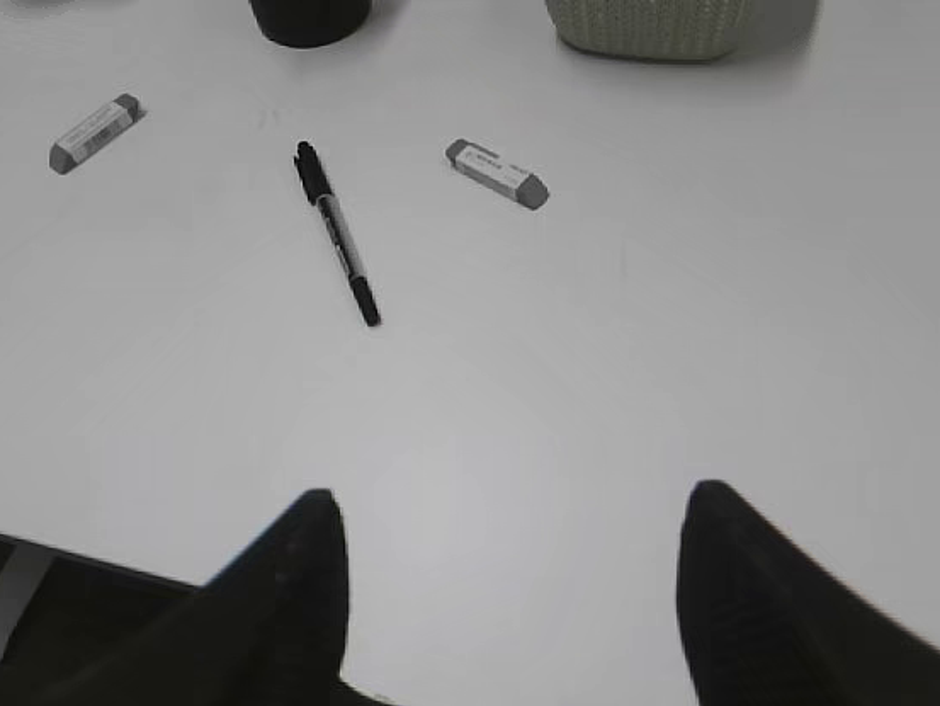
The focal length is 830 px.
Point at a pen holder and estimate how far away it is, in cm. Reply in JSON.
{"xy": [643, 29], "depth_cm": 48.9}
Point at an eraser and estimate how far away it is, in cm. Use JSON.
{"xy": [470, 157], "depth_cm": 47.0}
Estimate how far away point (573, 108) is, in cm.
49.9
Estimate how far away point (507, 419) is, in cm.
39.0
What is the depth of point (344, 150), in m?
0.49
